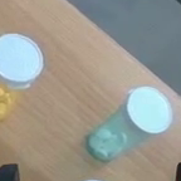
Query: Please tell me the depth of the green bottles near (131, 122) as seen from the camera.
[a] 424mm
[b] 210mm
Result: [b] 210mm
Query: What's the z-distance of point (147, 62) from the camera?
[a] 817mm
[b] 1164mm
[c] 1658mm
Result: [c] 1658mm
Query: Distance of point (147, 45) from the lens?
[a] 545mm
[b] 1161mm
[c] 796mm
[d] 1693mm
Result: [d] 1693mm
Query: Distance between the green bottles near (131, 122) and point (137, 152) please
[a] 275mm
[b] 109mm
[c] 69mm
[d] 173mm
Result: [c] 69mm
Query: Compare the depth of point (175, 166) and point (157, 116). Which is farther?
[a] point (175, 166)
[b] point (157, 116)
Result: [a] point (175, 166)
